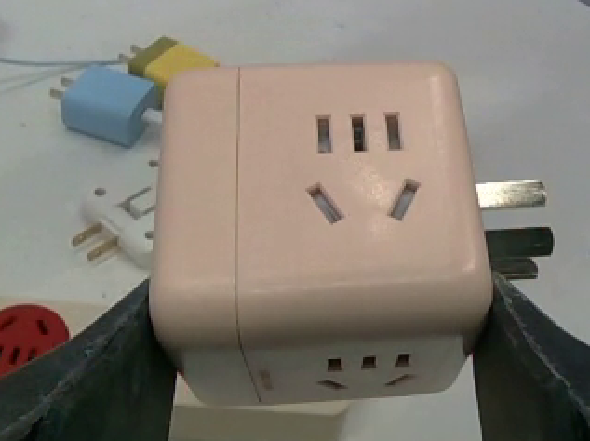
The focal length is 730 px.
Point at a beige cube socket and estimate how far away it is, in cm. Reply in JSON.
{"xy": [322, 270], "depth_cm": 11.7}
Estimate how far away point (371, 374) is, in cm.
13.4
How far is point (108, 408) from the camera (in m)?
0.10
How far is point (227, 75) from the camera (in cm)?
13.6
